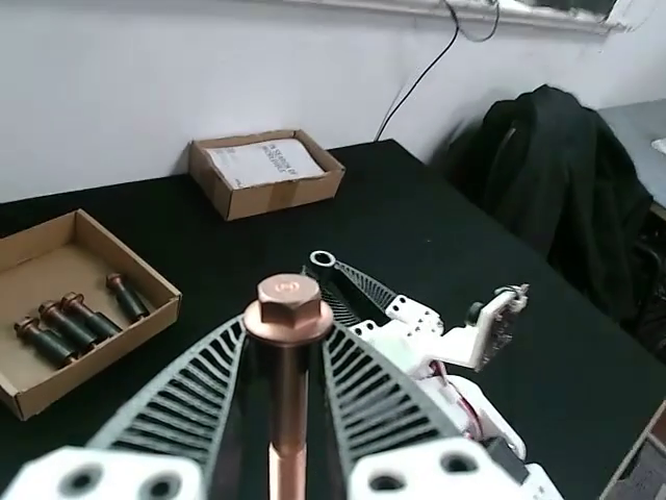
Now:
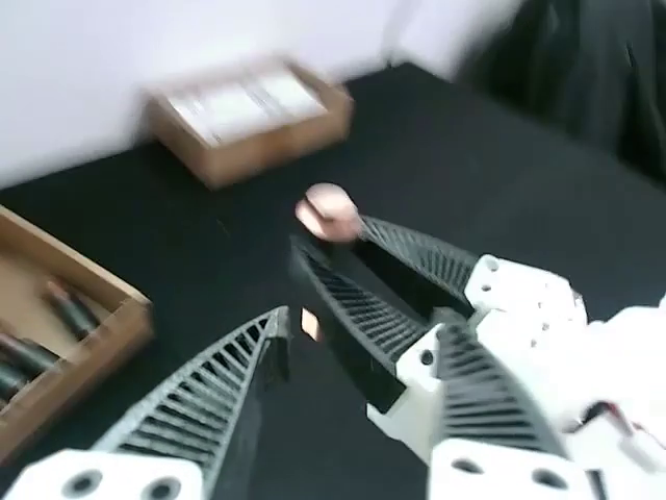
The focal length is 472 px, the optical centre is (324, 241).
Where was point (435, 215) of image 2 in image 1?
[391, 268]
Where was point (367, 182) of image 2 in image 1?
[345, 235]
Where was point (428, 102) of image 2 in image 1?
[403, 178]
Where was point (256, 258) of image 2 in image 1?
[253, 278]
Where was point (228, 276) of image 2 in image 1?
[231, 288]
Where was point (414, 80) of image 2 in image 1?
[396, 158]
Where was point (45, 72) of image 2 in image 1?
[121, 114]
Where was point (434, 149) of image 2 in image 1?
[401, 217]
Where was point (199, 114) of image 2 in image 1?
[227, 162]
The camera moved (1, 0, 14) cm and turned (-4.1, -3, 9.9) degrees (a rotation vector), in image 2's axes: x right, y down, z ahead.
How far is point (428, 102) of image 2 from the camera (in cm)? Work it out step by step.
In image 1: (403, 178)
Lens distortion: small
With the camera's turn undone = (403, 178) rotated by (4.1, 3, -9.9) degrees = (414, 127)
Disparity in y = 127 - 102 = 25 px
Pixels from centre = 127 - 241 = -114 px
Depth = (focal length * move down - pixels from centre * move ahead) / disparity = (472 * 0 - (-114) * 14) / 25 = (0 - (-1596)) / 25 = 1596 / 25 = 63.8 cm
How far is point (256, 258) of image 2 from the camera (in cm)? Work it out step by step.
In image 1: (253, 278)
Lens distortion: small
With the camera's turn undone = (253, 278) rotated by (4.1, 3, -9.9) degrees = (283, 254)
Disparity in x = 283 - 256 = 27 px
Pixels from centre = 283 - 324 = -41 px
Depth = (focal length * move right - pixels from centre * move ahead) / disparity = (472 * 1 - (-41) * 14) / 27 = (472 - (-574)) / 27 = 1046 / 27 = 38.7 cm
